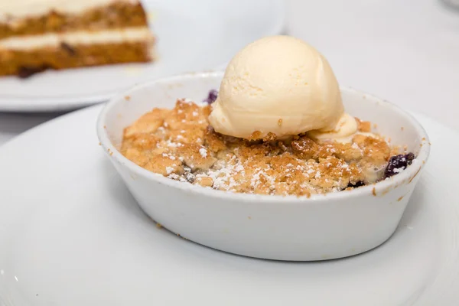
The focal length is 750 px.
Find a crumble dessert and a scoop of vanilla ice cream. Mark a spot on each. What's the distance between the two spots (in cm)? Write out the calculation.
Crumble dessert: at (255, 159), depth ≈ 33.4 cm
Scoop of vanilla ice cream: at (276, 91), depth ≈ 33.1 cm
Difference in the image plane ≈ 3.1 cm
Depth difference = 33.4 − 33.1 = 0.3 cm
Total distance = √(difference in the image plane² + depth difference²) = √(3.1² + 0.3²) = 3.1 cm
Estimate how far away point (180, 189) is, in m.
0.308
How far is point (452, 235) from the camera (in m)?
0.323
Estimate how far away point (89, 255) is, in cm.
32.5
